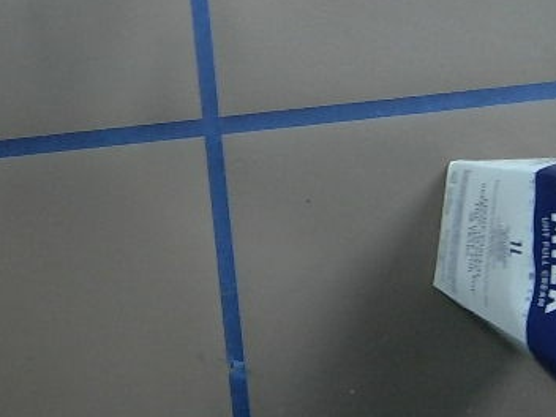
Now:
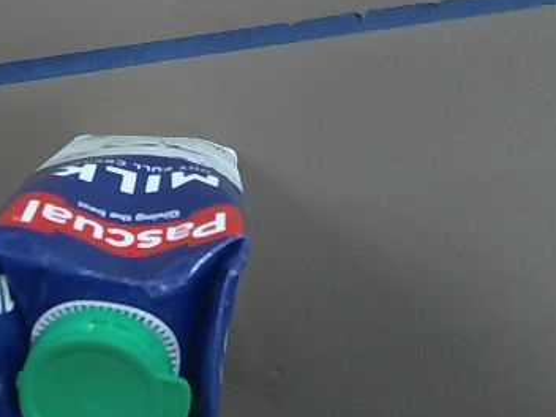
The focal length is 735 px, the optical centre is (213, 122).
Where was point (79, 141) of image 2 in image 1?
[462, 163]
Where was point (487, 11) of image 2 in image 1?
out of view
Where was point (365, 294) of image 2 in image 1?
out of view
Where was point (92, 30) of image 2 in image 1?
[469, 74]
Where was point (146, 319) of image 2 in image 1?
out of view
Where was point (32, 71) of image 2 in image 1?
[418, 106]
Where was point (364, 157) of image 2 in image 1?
out of view
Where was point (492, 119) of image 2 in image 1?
out of view
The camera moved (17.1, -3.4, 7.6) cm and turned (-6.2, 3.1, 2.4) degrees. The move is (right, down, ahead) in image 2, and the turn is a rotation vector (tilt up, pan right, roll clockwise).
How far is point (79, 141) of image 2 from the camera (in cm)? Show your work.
Same point in image 1: (462, 163)
Lens distortion: small
With the camera's turn undone = (462, 163) rotated by (6.2, -3.1, -2.4) degrees = (418, 74)
Disparity in x = 418 - 79 = 339 px
Pixels from centre = 418 - 213 = 205 px
Depth = (focal length × move right - pixels from centre × move ahead) / disparity = (735 × 17.1 - 205 × 7.6) / 339 = (12568.5 - 1558) / 339 = 11010.5 / 339 = 32.5 cm
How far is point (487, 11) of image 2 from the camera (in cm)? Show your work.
Same point in image 1: out of view, so can't triangulate
Depth by eye ≈ 33.7 cm
